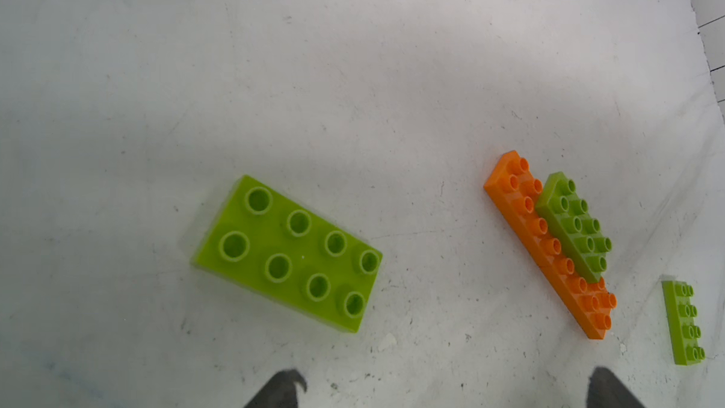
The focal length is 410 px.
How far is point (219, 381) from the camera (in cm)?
13.1
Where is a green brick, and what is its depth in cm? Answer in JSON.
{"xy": [677, 290], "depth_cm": 36.0}
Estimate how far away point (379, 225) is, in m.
0.18
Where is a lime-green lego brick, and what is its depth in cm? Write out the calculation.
Location: (272, 245)
Edges: (218, 219), (372, 286)
Size in pixels = sqrt((372 - 218)**2 + (286 - 219)**2) = 168 px
Actual size ~ 6.4 cm
Depth = focal length * actual size / size in pixels = 410 * 6.4 / 168 = 15.6 cm
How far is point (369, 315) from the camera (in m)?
0.17
